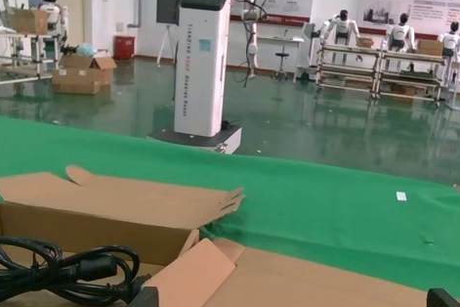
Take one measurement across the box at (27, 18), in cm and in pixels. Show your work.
Physical size ≈ 28.5 cm
Edges: (27, 33), (28, 10)
Size in the image = √((28 − 27)² + (33 − 10)²) = 23 px
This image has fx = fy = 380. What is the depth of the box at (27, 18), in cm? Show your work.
Depth = focal length × physical size ÷ size in the image = 380 × 28.5 ÷ 23 = 470.9 cm
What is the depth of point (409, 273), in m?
0.47
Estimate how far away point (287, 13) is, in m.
6.51
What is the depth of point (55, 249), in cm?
36.6
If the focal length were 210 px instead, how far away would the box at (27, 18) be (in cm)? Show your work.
Depth = focal length × physical size ÷ size in the image = 210 × 28.5 ÷ 23 = 260.2 cm
